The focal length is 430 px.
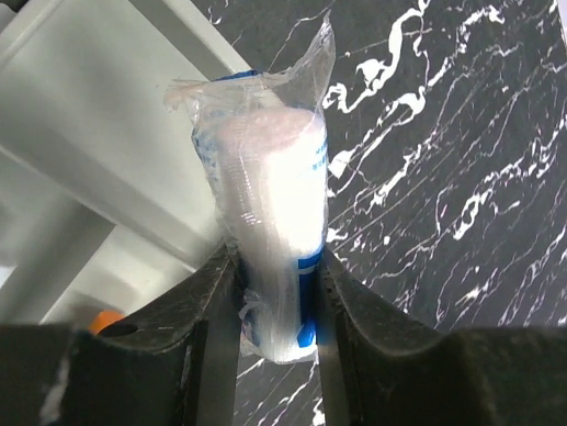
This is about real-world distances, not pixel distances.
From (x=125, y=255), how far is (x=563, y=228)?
473 mm

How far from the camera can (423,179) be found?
0.33 meters

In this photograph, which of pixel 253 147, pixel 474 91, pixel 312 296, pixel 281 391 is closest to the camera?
pixel 253 147

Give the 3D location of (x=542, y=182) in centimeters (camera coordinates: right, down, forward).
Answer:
(25.9, -3.0, 42.5)

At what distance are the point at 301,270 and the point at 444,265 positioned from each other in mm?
280

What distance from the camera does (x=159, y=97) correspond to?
202 millimetres

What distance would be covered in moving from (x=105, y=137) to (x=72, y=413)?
0.18 metres

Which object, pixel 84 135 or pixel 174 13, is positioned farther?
pixel 84 135

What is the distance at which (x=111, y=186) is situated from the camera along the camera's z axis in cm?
20.1

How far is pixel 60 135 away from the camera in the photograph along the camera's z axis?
0.18m

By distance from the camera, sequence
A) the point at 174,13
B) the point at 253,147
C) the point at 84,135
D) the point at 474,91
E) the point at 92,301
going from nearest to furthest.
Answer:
the point at 253,147
the point at 174,13
the point at 84,135
the point at 92,301
the point at 474,91

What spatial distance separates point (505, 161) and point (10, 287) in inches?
14.93

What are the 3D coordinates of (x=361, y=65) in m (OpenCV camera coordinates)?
(0.048, -0.092, 0.264)

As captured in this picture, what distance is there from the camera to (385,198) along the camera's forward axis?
308 mm

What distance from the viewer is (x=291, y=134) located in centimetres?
10.8

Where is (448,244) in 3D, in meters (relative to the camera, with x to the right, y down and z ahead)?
(0.140, 0.026, 0.365)

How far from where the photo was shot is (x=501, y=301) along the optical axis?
1.462 ft

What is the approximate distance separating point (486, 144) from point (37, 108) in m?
0.33

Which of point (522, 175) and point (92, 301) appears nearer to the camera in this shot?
point (92, 301)

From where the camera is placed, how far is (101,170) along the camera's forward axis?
197 mm

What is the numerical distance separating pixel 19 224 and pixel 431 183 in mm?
273

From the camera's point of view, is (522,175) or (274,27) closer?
(274,27)

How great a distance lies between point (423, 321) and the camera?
0.38 metres
